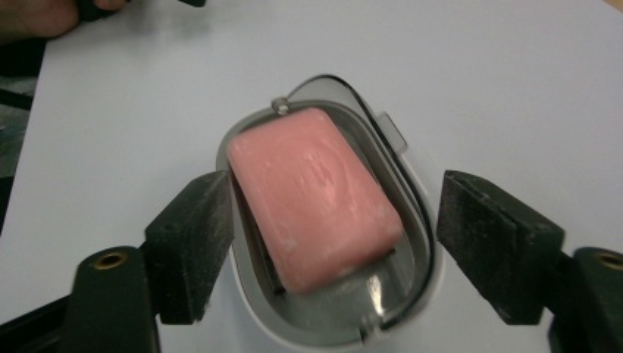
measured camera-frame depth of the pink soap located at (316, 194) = 13.2 centimetres
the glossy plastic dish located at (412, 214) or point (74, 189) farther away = point (74, 189)
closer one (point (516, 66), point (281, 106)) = point (281, 106)
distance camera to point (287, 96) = 25.1 centimetres
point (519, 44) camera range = 25.9 centimetres
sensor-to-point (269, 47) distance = 28.7 centimetres
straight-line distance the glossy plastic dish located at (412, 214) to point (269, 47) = 21.6 centimetres
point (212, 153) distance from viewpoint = 22.7 centimetres
